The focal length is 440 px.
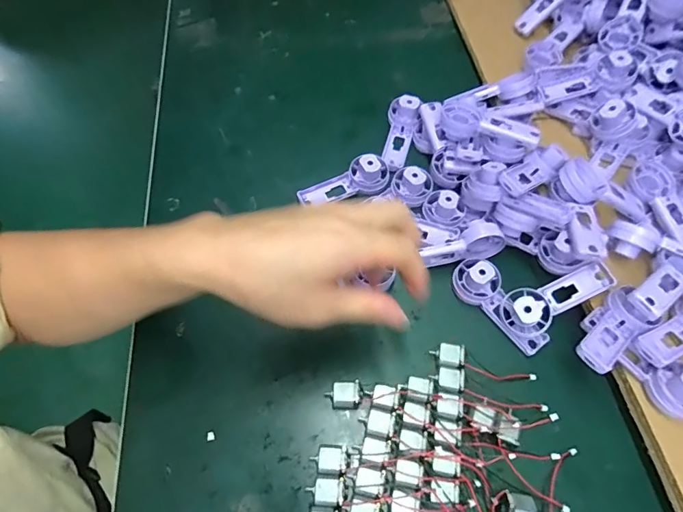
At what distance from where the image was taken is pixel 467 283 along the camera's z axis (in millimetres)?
385

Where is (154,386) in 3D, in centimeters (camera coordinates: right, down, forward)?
(-14.9, 10.4, 35.1)

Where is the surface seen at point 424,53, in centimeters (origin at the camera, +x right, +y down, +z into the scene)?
(10.3, -24.9, 54.4)

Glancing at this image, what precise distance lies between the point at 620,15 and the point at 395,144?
0.902 ft

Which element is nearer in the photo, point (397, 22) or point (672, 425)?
point (672, 425)

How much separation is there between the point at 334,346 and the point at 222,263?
166mm

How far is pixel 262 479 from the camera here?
319mm

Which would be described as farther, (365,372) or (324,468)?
(365,372)

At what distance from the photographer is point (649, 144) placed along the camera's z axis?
43.8 cm

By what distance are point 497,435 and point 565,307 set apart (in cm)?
12.4

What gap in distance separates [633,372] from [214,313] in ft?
1.107

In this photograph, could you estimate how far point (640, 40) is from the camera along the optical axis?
46.7 centimetres

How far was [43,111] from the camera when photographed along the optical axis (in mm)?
1682

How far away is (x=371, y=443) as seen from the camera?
1.050 ft

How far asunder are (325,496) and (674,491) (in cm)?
23.9

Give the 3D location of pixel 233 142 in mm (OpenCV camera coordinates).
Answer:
(-117, -123, 478)

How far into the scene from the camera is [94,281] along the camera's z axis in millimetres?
274

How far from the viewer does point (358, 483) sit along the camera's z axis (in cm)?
30.7

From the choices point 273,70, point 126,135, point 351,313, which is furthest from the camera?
point 126,135

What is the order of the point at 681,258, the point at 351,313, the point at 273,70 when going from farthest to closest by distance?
the point at 273,70 → the point at 681,258 → the point at 351,313

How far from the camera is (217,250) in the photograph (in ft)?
0.804

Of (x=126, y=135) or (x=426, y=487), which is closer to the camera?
(x=426, y=487)

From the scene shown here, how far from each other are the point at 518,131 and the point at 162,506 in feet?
1.392
